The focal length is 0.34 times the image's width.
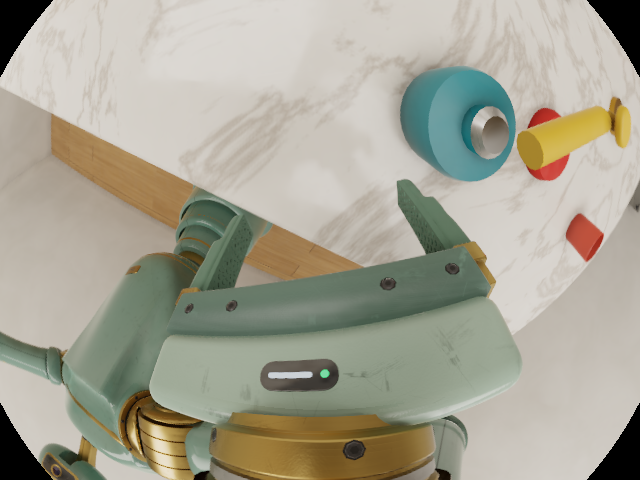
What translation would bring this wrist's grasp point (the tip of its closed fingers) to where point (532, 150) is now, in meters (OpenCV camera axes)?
(0.120, -0.028, -0.079)

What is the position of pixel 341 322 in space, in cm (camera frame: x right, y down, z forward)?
(0.6, 2.1, 5.3)

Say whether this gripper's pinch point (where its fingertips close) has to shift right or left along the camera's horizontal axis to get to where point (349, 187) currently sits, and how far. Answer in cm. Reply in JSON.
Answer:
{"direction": "right", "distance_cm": 2.9}

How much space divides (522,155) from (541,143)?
0.02 meters

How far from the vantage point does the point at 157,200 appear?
3.974 feet

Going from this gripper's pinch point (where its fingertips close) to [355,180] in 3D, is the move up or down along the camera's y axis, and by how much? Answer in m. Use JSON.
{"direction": "up", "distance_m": 0.035}

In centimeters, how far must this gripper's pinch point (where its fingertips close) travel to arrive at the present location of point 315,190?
6.4

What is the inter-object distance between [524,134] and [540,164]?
0.063 ft

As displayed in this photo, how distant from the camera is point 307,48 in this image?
0.13m

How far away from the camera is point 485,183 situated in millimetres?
195

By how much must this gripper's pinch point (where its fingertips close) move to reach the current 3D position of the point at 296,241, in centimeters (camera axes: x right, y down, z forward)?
(-15.6, 3.2, 127.5)

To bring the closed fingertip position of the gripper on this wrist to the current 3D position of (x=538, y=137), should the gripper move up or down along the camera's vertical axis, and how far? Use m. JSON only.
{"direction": "up", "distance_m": 0.032}

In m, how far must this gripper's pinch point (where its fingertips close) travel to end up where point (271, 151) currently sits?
0.08

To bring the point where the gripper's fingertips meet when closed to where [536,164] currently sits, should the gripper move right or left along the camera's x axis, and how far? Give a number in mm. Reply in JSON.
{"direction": "right", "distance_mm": 123}

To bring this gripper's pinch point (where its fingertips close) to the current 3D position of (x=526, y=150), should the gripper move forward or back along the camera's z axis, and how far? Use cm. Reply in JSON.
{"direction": "back", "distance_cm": 7.4}

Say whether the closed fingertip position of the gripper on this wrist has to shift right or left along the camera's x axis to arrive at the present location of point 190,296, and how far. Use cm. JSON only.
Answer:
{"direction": "left", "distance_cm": 5.2}

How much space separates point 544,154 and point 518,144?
0.071 ft

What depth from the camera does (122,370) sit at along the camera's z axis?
0.598ft

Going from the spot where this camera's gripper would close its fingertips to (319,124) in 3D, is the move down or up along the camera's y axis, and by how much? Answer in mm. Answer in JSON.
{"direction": "up", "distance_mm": 78}

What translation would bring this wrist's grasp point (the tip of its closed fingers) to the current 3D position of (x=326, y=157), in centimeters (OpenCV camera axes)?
(0.6, -5.3, 3.8)
